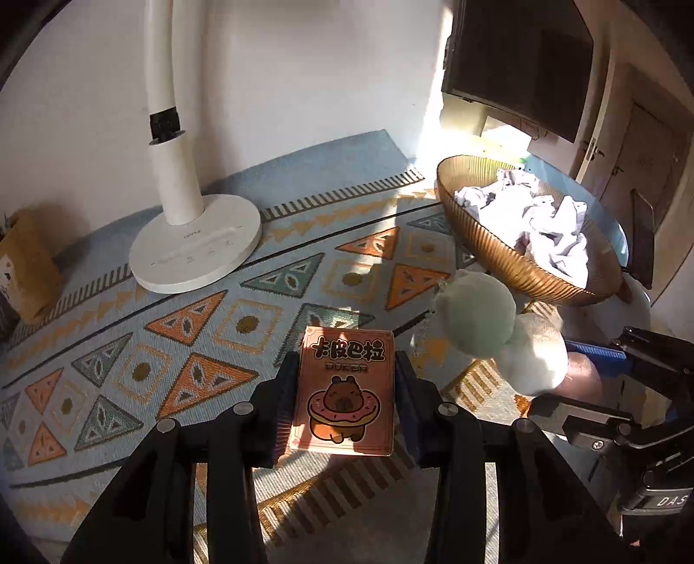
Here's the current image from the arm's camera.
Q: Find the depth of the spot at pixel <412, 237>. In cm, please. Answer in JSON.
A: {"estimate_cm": 29.1}
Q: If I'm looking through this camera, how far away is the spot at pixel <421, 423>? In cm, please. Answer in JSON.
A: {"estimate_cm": 7.2}
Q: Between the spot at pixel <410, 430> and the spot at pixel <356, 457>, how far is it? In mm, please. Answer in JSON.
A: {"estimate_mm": 87}
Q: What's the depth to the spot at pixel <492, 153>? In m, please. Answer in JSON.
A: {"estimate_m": 0.471}
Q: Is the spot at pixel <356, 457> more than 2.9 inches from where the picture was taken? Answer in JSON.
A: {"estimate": true}
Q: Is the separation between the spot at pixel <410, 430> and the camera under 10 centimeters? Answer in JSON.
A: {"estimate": true}
